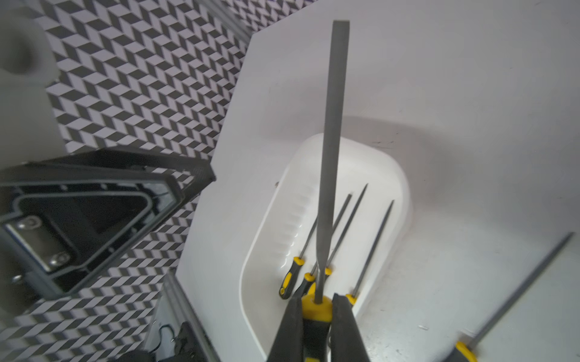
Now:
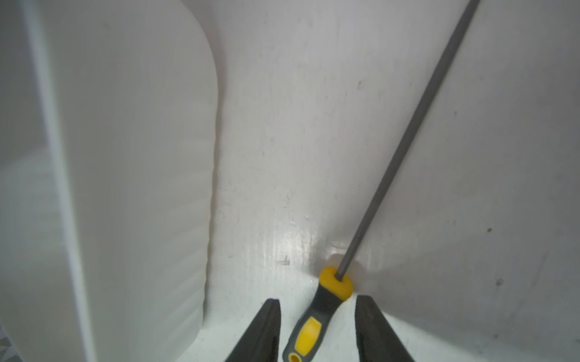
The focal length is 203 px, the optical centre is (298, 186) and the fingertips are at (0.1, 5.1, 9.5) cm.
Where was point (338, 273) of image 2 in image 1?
[469, 347]
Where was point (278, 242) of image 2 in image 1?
[422, 314]
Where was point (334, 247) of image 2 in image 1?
[464, 331]
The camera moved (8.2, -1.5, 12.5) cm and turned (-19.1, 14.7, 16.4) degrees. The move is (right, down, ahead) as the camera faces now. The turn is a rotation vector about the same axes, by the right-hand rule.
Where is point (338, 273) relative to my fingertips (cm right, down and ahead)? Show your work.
In image 1: (469, 347)
Lens distortion: small, but non-square pixels can throw off triangulation
Estimated depth ≈ 9.8 cm
Right of the camera ≈ 1.9 cm
Down from the camera ≈ 3.9 cm
From the fingertips = (right, down, depth) - fingertips = (1.9, 3.9, 9.8) - (0.1, 5.1, 9.5) = (1.8, -1.2, 0.3) cm
Between the fingers? maybe
